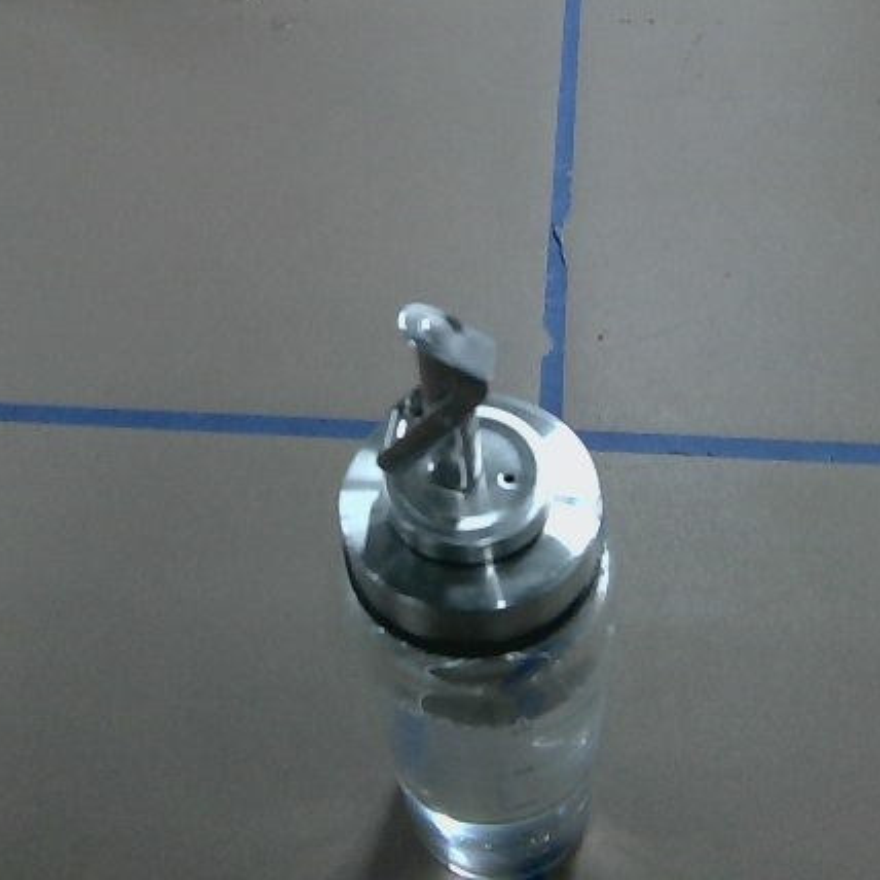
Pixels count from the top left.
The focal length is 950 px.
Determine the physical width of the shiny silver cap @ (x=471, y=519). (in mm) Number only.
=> 51
